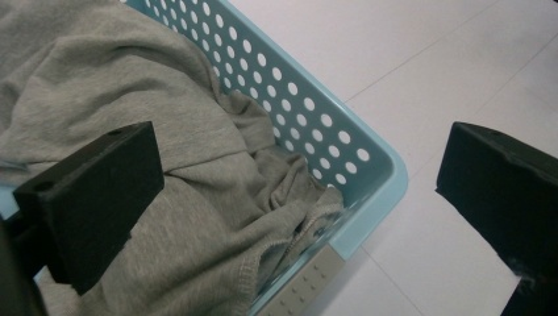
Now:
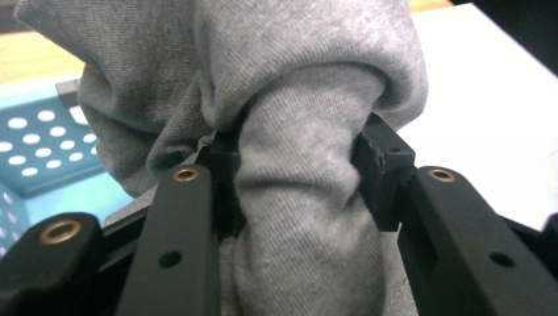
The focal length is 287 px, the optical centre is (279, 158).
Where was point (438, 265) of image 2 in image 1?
on the gripper
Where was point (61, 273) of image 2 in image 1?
on the gripper
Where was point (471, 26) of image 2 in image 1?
out of view
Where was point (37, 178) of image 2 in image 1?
out of view
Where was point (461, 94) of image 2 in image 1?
out of view
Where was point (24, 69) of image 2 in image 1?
out of view
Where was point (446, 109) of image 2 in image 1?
out of view
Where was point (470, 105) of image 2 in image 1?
out of view
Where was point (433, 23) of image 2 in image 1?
out of view
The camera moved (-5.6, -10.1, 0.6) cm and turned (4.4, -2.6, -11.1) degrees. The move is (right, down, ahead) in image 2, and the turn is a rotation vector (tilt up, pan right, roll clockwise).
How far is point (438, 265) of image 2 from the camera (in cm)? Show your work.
Same point in image 1: it moves with the camera, so can't triangulate
Depth by eye ≈ 6.3 cm
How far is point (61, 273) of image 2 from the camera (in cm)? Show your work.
Same point in image 1: it moves with the camera, so can't triangulate
Depth by eye ≈ 5.2 cm
